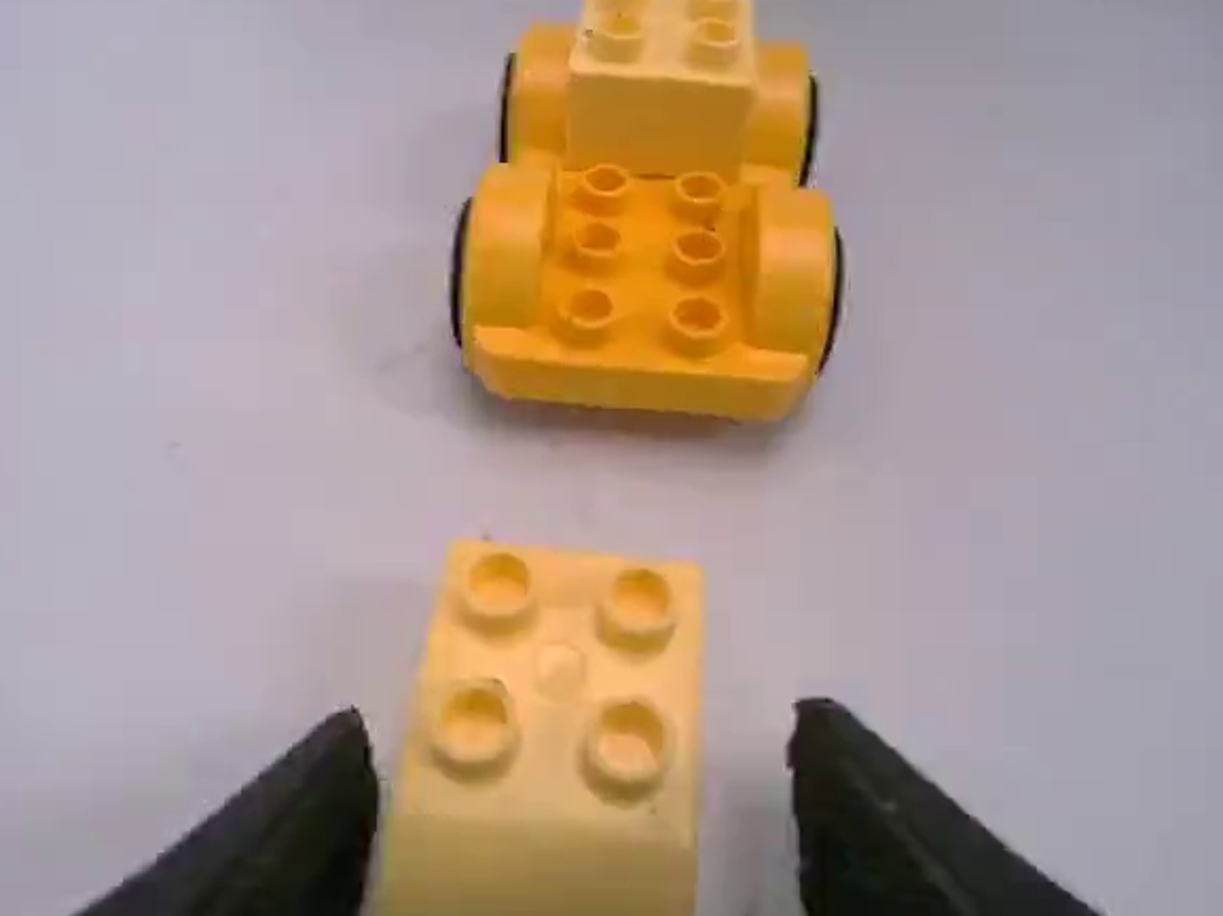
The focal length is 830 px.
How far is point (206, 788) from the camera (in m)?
0.104
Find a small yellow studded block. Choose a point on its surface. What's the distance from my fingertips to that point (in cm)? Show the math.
Where the fingertips would meet: pixel (585, 750), depth ≈ 9.5 cm
Small yellow studded block: pixel (542, 828), depth ≈ 8.2 cm
Ahead = object depth - fingertip depth = 8.2 - 9.5 = -1.3 cm
Right of the fingertips ≈ -0.4 cm
Down from the fingertips ≈ 0.3 cm
Total distance = √(ahead² + right² + down²) = √((-1.3)² + (-0.4)² + 0.3²) = 1.4 cm
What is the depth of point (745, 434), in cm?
14.1
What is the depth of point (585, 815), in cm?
8.3
